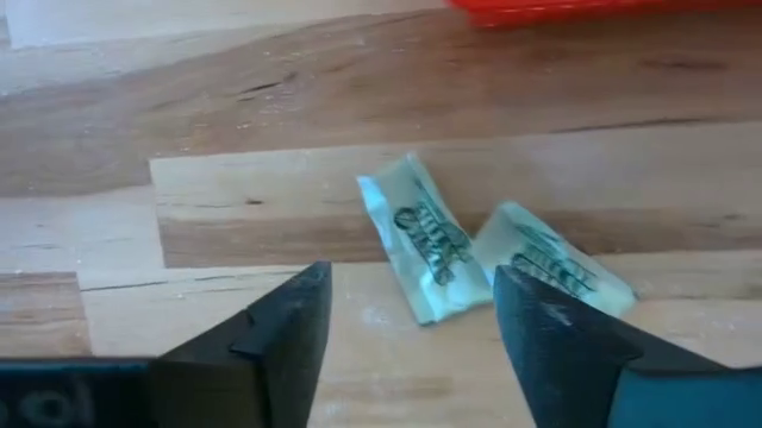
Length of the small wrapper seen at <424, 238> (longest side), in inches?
around 2.4 inches
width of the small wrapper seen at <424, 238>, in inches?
around 1.1 inches
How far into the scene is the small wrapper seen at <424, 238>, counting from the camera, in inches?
around 5.6 inches
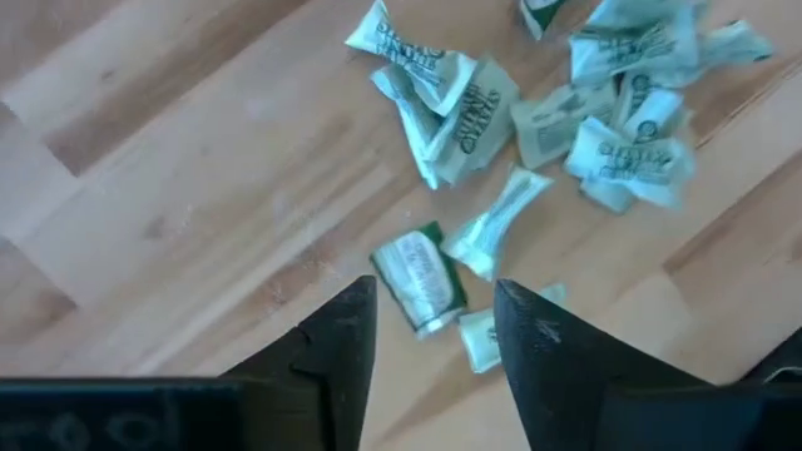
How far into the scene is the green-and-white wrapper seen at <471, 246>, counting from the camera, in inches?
around 7.9 inches
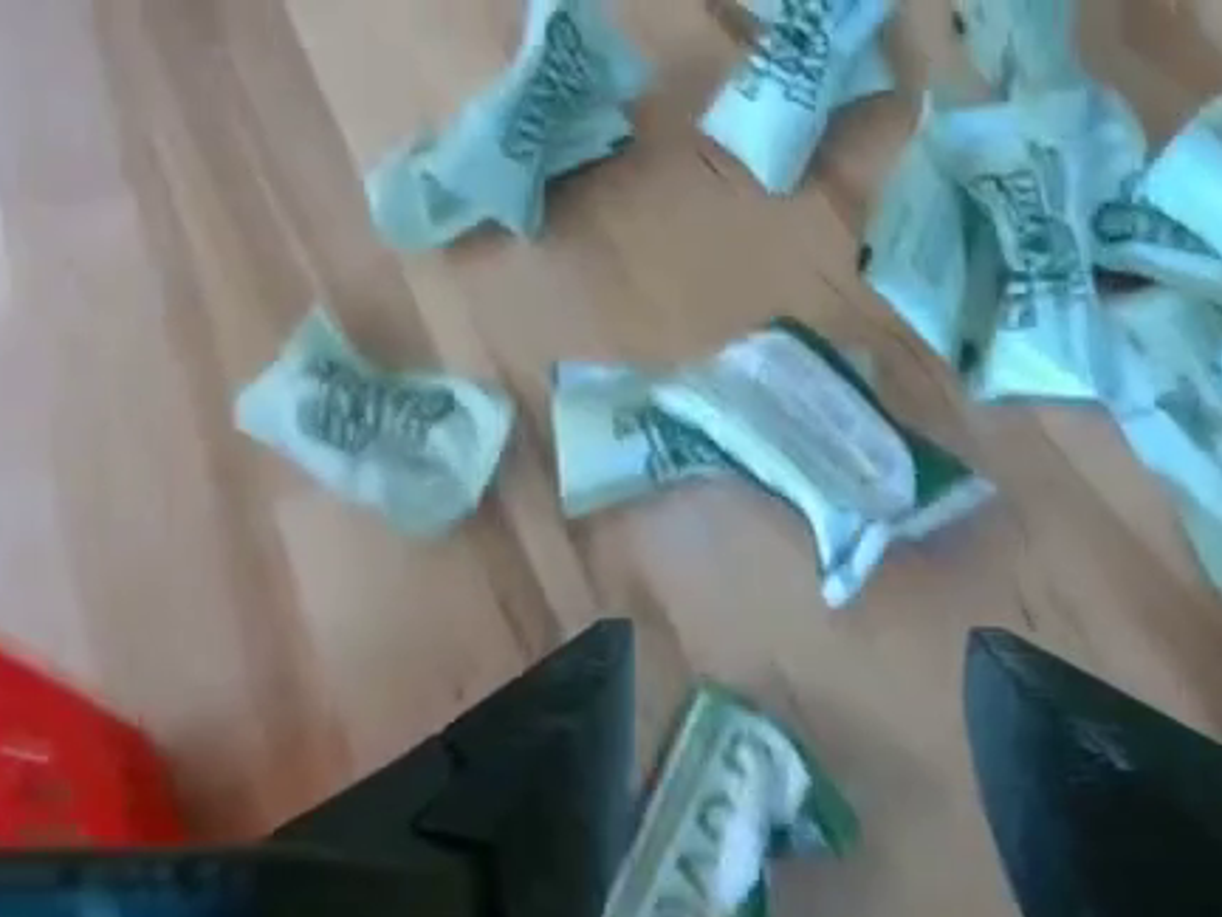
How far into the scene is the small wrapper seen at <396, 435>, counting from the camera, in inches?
around 7.3 inches
